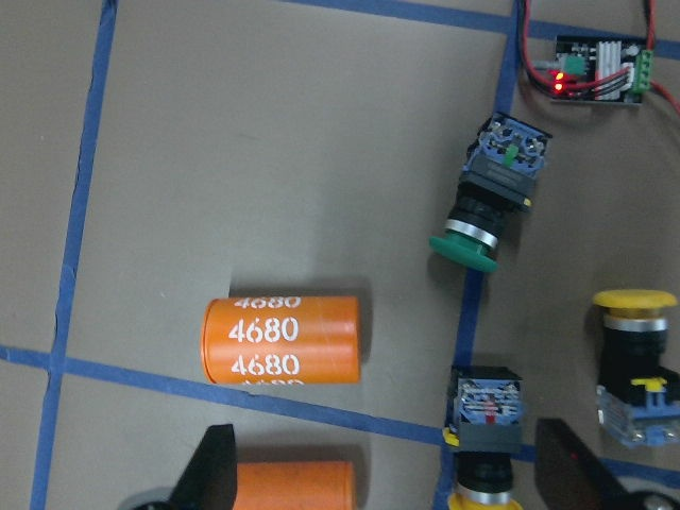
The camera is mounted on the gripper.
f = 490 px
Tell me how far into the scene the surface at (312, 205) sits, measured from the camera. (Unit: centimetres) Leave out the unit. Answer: 29.0
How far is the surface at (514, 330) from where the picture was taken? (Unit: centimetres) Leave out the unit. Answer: 28.5
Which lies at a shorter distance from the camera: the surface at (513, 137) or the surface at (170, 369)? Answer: surface at (513, 137)
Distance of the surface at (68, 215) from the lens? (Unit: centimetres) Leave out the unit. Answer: 29.9
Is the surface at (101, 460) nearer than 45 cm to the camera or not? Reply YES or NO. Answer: YES
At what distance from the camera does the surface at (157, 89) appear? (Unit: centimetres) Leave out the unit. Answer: 29.4
